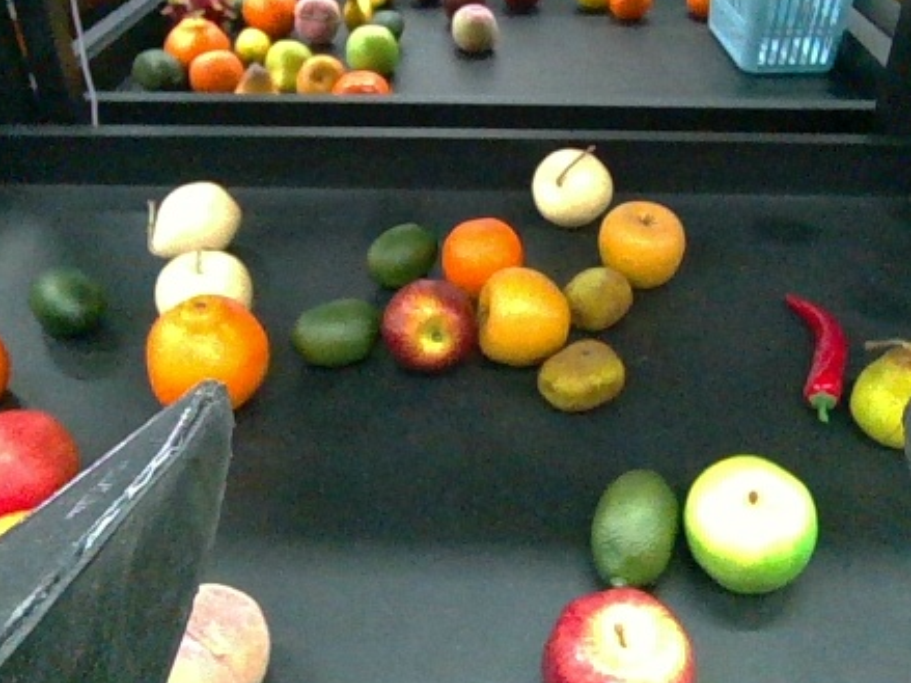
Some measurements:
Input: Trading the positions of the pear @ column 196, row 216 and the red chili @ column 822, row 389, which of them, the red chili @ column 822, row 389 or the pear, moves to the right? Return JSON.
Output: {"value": "the pear"}
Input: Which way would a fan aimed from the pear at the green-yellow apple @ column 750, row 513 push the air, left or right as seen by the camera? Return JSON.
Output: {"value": "right"}
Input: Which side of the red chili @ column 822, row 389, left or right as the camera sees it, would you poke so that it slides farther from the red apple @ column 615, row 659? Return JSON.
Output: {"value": "left"}
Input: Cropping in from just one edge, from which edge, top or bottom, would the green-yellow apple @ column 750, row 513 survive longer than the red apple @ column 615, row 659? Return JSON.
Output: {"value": "bottom"}
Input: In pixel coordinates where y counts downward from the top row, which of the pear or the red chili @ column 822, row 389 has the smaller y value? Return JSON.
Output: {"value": "the pear"}
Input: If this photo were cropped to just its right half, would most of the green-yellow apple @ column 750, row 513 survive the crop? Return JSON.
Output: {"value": "yes"}
